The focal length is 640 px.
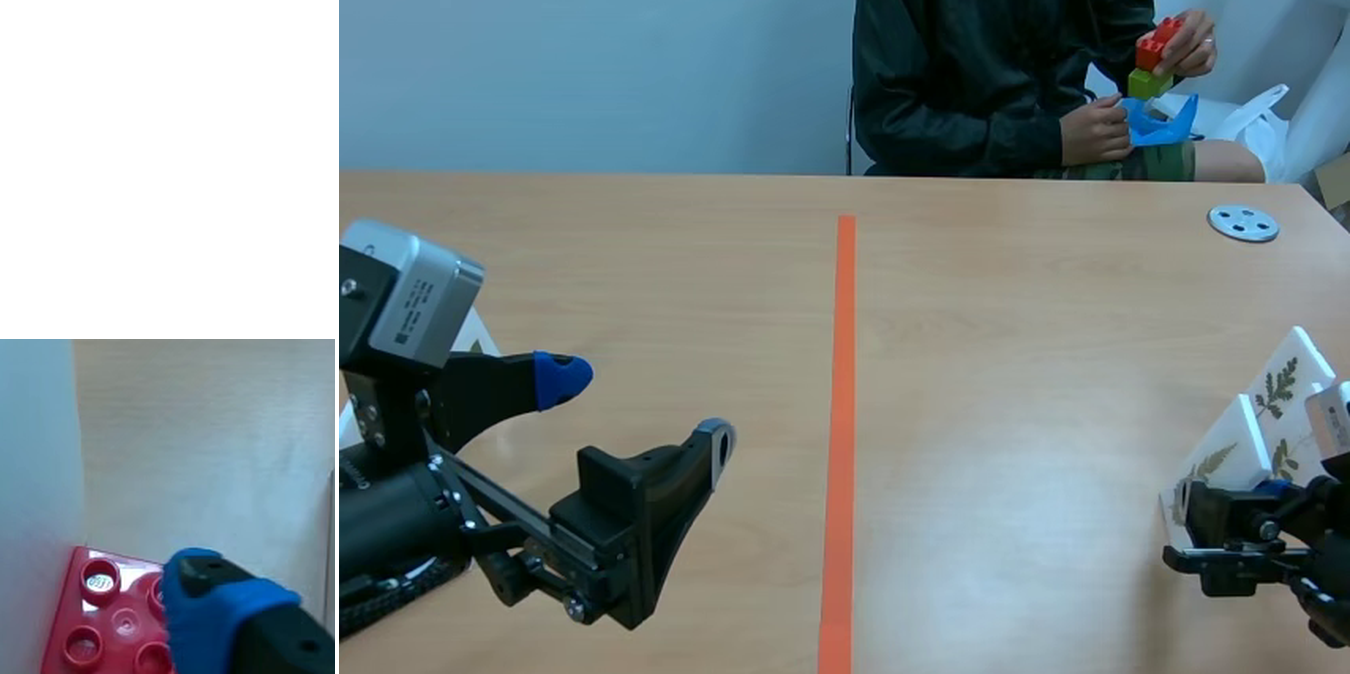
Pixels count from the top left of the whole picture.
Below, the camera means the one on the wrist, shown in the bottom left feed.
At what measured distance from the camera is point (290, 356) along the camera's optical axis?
0.202 metres

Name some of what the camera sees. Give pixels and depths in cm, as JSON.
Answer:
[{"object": "red brick", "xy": [115, 632], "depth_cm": 15.2}]

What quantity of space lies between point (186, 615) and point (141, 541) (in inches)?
3.15

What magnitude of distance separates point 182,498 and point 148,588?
3.4cm

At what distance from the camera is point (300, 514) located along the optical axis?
178 mm

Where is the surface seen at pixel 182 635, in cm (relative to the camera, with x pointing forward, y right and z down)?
(9.8, 0.2, 2.0)

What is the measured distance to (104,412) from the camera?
19.2cm

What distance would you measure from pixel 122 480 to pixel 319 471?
0.056 metres

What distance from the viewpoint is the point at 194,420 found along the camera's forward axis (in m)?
0.191

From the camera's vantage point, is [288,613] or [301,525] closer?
[288,613]

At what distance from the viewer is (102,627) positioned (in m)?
0.153

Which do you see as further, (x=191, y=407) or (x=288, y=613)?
(x=191, y=407)

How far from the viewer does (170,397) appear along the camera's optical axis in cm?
19.4

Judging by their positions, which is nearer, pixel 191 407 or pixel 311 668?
pixel 311 668

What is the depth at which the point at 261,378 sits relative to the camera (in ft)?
0.649

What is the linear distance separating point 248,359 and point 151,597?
87 millimetres

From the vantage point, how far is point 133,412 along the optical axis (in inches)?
7.56

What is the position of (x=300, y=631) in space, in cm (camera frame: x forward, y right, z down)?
(7.7, 1.6, 1.5)
